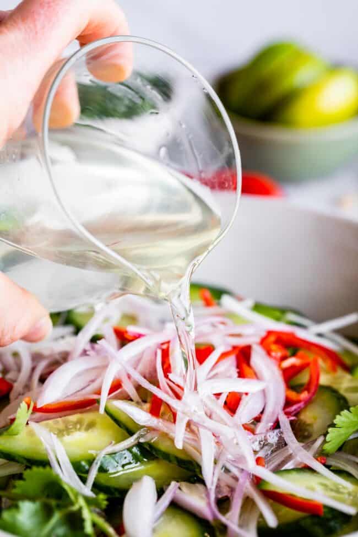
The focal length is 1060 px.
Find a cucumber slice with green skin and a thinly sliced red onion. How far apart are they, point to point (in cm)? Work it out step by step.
Cucumber slice with green skin: pixel (137, 472), depth ~ 36.5 cm
Thinly sliced red onion: pixel (302, 490), depth ~ 35.0 cm
Offset in the image plane ~ 5.5 cm
Depth offset = 36.5 - 35.0 = 1.5 cm
Distance = sqrt(offset in the image plane**2 + depth offset**2) = sqrt(5.5**2 + 1.5**2) = 5.7 cm
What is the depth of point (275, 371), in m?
0.409
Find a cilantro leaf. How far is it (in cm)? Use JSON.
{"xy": [39, 485], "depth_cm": 34.9}
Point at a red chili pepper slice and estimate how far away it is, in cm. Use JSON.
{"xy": [75, 402], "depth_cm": 38.4}
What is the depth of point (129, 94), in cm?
41.0
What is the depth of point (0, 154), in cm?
35.7
